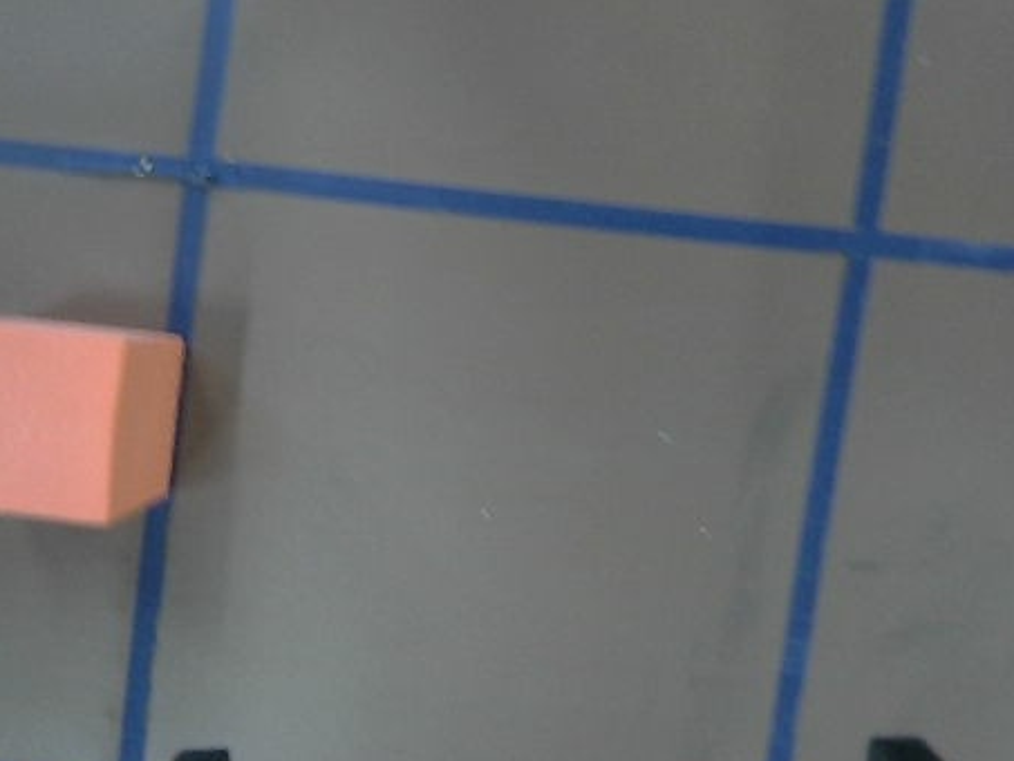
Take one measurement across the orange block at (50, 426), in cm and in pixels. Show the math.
True span ~ 6.2 cm
Edges: (41, 517), (62, 323)
Span in the image = sqrt((62 - 41)**2 + (517 - 323)**2) = 195 px
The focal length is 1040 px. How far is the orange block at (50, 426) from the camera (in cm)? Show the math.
Depth = focal length * true span / span in the image = 1040 * 6.2 / 195 = 33.1 cm
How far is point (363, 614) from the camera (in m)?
0.39
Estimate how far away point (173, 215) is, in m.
0.39
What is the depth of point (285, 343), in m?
0.39
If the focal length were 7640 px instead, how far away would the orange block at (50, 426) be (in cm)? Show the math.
Depth = focal length * true span / span in the image = 7640 * 6.2 / 195 = 242.9 cm
